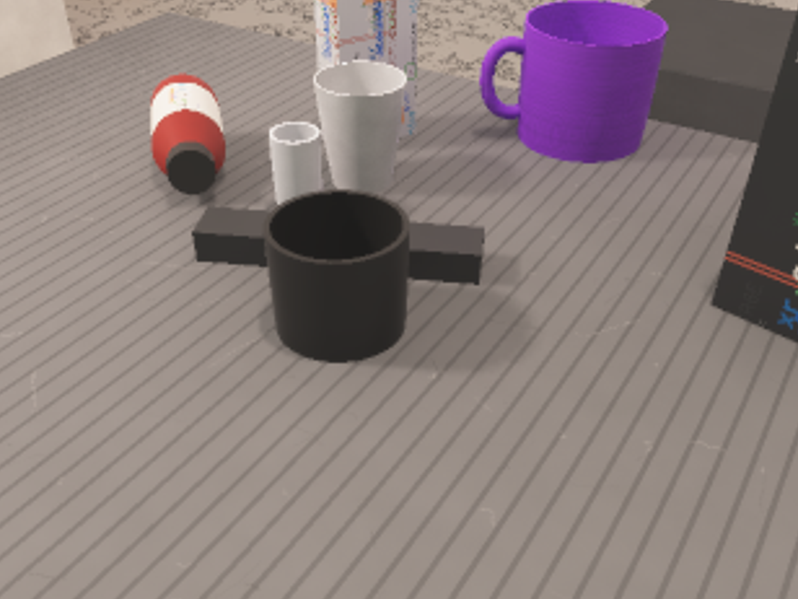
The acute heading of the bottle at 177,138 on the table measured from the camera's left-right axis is 77°.
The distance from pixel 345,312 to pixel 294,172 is 14 centimetres.
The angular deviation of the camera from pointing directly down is 55°.
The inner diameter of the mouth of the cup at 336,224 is 6 centimetres.
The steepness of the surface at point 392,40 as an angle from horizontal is 90°.
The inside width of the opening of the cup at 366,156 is 6 centimetres.
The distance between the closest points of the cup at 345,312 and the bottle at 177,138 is 12 centimetres.
